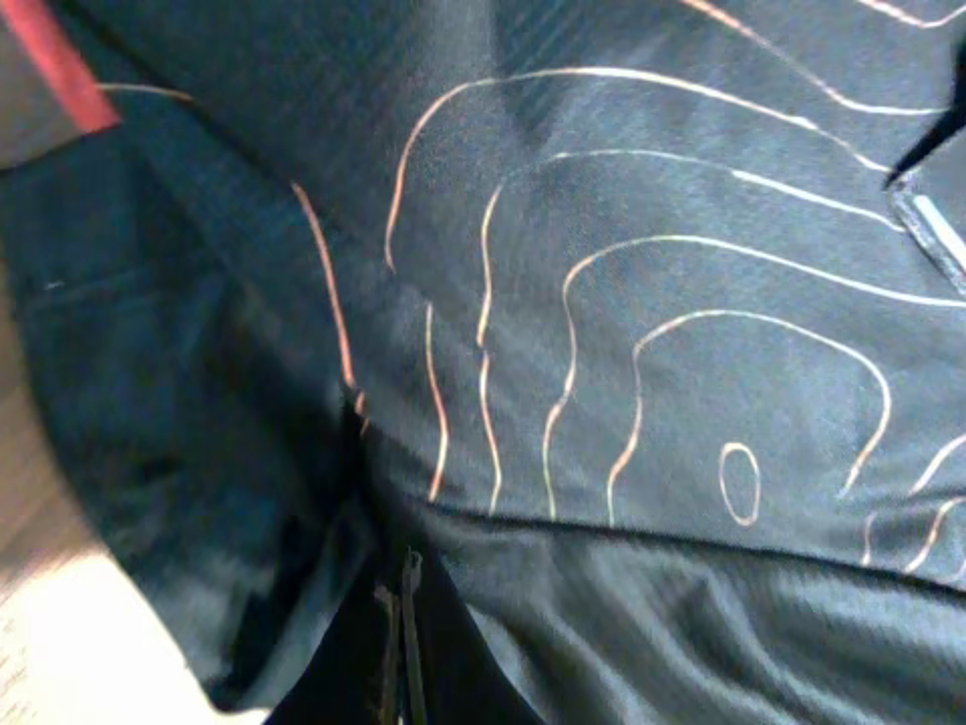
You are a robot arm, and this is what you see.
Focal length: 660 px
I need to center on the red strip. Shift left or right? left
How far in front of the tool tip does the red strip sit along the approach axis, ignoring sideways offset, in cm? Digits only. 2
In the gripper's own coordinates, how far up or down is the red strip from its approach axis, in cm? Digits only. Use signs: + is up. +7
